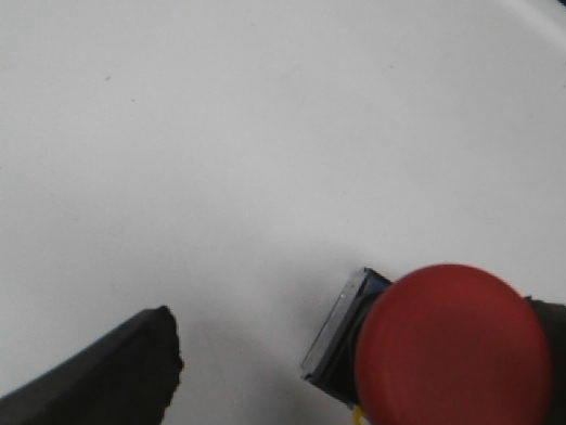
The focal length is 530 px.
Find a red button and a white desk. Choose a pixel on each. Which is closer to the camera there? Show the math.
Red button: at (451, 369), depth ≈ 9.9 cm
White desk: at (270, 123), depth ≈ 17.9 cm
Compare the depths: 9.9 < 17.9
Closer: red button
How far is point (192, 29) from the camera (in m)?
0.18
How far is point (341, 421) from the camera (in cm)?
16.6
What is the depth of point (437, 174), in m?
0.19
